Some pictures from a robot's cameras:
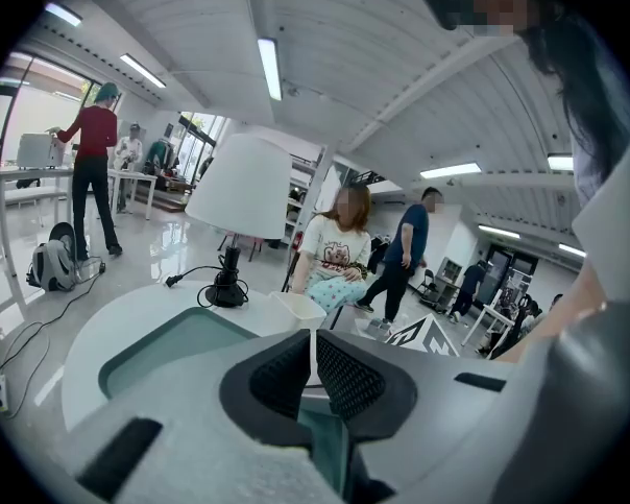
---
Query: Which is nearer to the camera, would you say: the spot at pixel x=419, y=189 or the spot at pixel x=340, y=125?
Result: The spot at pixel x=340, y=125 is closest.
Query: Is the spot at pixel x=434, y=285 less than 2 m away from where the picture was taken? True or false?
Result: False.
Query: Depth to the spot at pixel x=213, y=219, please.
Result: Depth: 0.22 m.
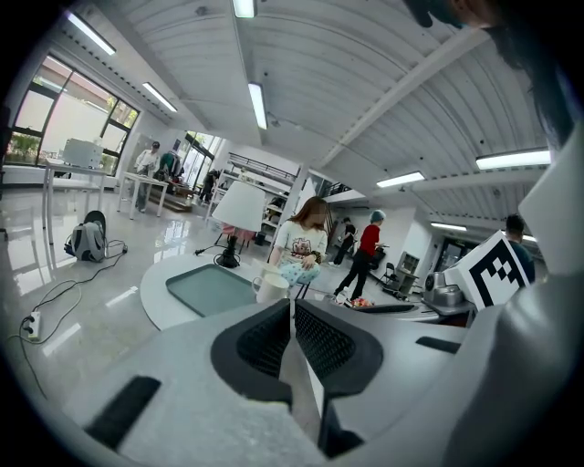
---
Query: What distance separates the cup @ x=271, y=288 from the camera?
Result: It's roughly 0.38 m from the lens.
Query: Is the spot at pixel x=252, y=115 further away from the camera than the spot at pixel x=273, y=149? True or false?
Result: False.
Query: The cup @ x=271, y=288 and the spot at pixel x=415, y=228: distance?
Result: They're about 5.36 m apart.
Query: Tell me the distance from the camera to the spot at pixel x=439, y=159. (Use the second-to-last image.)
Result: 2.32 m or so.
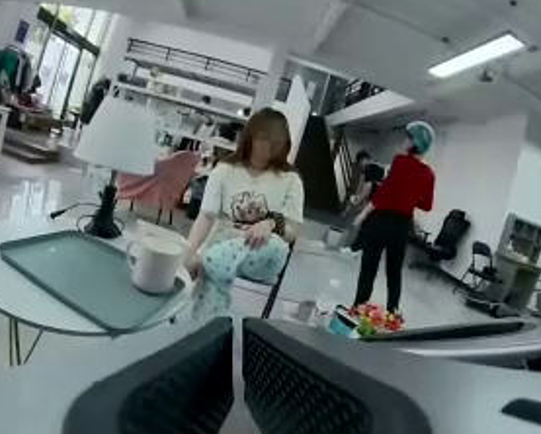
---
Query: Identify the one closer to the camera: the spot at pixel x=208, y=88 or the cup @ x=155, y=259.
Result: The cup @ x=155, y=259 is nearer the lens.
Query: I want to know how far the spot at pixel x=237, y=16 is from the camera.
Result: 3.57 m from the camera.
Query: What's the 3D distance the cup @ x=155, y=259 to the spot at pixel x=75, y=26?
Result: ~6.13 m
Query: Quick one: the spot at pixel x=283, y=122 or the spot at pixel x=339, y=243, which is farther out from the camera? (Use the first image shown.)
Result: The spot at pixel x=283, y=122 is the more distant one.
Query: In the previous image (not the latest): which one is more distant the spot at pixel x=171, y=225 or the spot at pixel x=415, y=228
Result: My answer is the spot at pixel x=415, y=228.
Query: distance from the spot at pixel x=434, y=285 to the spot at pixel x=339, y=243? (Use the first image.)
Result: Looks like 4.18 m.
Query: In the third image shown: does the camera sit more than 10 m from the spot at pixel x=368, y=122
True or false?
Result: False.
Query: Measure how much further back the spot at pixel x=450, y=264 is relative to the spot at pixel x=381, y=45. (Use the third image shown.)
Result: 1.21 m, approximately.
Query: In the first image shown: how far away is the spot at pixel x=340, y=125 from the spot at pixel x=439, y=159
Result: Roughly 2.07 m.
